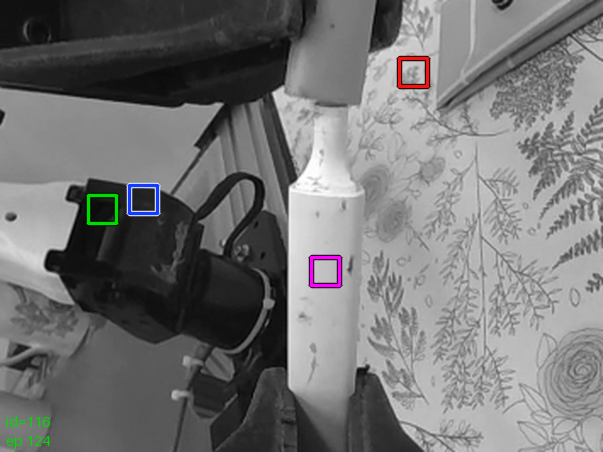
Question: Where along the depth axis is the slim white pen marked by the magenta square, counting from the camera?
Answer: 11.5 cm

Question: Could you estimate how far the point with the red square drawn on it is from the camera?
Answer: 46.7 cm

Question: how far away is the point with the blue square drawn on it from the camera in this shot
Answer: 42.1 cm

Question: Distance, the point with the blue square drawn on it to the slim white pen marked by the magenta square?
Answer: 32.3 cm

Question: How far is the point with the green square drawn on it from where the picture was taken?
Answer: 41.5 cm

